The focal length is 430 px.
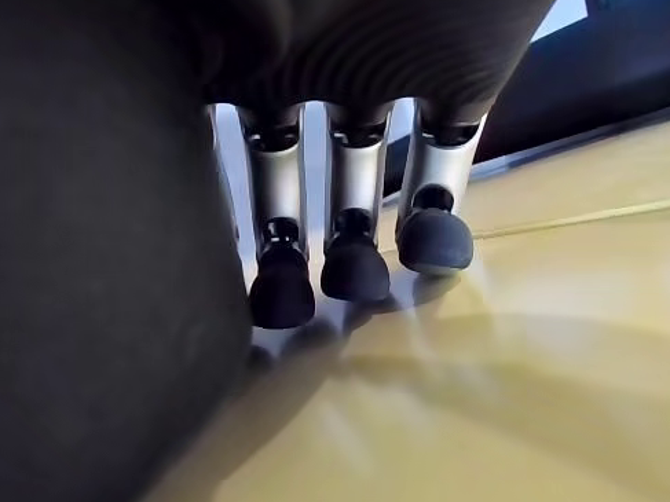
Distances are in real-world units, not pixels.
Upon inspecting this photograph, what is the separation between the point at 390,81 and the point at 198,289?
0.165 feet

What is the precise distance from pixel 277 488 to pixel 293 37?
0.07m

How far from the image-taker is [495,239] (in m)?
0.16

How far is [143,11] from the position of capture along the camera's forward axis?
0.06 m

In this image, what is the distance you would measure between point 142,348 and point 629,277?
9.6cm

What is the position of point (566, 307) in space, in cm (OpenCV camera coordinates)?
(4.8, 1.2, 9.0)

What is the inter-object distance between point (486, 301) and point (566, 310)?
21 mm

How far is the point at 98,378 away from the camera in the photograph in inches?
2.21

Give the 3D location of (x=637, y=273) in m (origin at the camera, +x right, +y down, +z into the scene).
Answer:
(0.064, 0.005, 0.093)

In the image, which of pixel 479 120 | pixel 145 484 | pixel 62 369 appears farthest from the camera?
pixel 479 120

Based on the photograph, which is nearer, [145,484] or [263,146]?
[145,484]

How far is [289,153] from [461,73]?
0.04 m

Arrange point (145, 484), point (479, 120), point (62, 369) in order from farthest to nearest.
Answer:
point (479, 120) → point (145, 484) → point (62, 369)

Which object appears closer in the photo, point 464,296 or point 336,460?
point 336,460

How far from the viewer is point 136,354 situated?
6.1 centimetres

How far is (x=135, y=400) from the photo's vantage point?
61mm

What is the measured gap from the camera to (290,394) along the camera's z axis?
0.10 m

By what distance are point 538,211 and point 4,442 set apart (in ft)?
0.60

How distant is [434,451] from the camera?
0.06 metres

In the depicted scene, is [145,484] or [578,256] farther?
[578,256]

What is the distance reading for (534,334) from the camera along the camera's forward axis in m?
0.08

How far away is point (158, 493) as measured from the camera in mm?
77

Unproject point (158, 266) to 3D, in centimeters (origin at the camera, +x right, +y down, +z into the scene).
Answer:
(-2.5, 0.2, 6.2)
